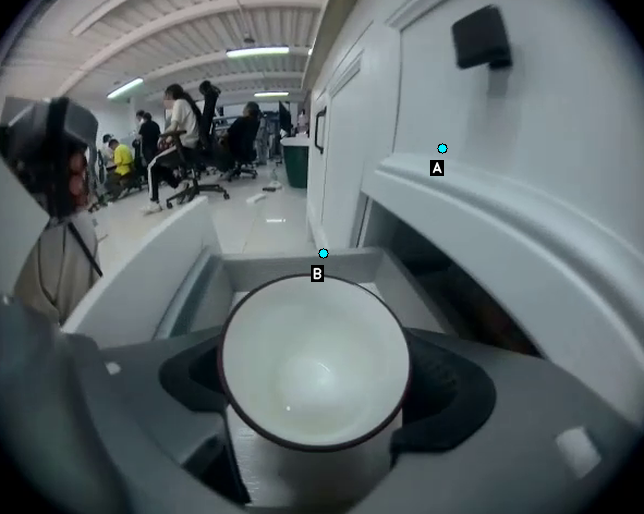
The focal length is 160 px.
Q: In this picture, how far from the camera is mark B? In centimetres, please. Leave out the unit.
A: 20.5
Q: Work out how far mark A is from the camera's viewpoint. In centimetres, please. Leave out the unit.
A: 8.1
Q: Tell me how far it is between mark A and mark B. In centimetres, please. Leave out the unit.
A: 16.0
